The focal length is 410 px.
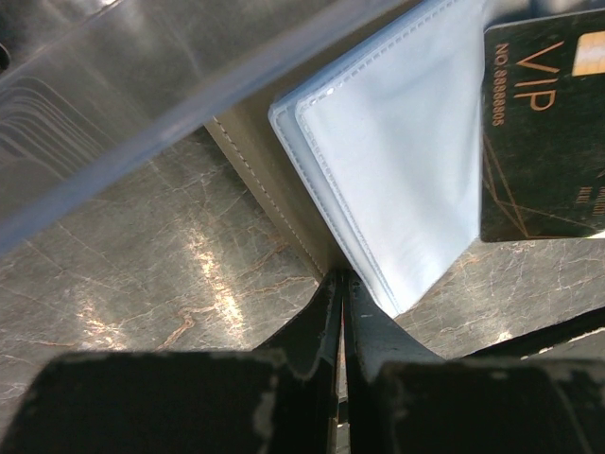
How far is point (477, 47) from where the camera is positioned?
0.10 metres

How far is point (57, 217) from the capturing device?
4.39 inches

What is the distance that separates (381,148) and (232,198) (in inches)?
1.79

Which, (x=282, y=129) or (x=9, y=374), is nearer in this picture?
(x=282, y=129)

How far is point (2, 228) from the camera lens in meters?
0.11

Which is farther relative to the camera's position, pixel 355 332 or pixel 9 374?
pixel 9 374

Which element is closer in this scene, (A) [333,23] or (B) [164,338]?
(A) [333,23]

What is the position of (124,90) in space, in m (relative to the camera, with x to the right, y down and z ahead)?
(-0.039, -0.030, 0.094)

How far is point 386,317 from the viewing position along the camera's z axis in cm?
9.8

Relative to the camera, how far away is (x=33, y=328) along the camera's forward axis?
0.447ft

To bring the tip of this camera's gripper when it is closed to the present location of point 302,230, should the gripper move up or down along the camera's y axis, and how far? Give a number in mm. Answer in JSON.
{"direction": "up", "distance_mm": 18}

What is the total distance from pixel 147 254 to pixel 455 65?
10.0cm

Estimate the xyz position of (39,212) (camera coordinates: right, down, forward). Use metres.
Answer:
(-0.065, -0.004, 0.109)

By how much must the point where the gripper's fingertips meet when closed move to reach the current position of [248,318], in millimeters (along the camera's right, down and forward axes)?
(-35, 16, 10)

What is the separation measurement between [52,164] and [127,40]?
3.5 cm

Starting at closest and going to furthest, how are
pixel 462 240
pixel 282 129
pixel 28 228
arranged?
pixel 282 129
pixel 28 228
pixel 462 240

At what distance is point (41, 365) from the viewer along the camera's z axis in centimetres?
14.9

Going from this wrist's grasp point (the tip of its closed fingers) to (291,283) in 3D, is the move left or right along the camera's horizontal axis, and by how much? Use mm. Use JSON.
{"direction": "left", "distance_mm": 18}

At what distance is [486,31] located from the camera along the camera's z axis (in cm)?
9.4

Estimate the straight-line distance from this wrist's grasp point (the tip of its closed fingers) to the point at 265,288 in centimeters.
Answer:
2.8

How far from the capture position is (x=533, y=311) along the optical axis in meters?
0.22

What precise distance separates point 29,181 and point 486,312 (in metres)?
0.20

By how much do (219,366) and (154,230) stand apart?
0.09 meters

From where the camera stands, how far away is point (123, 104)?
0.315ft

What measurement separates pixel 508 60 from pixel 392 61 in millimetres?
34

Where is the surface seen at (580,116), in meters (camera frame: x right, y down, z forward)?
(0.076, -0.030, 0.104)

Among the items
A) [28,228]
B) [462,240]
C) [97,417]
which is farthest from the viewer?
[462,240]
